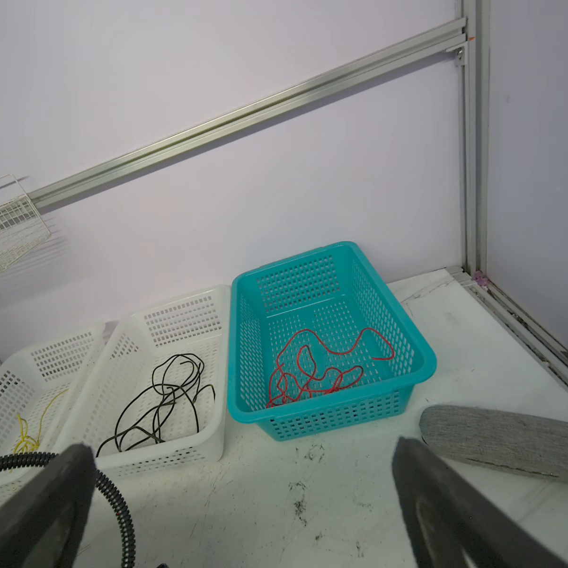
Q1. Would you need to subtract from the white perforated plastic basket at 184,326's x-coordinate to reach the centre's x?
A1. no

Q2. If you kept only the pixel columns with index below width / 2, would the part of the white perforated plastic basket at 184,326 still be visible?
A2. yes

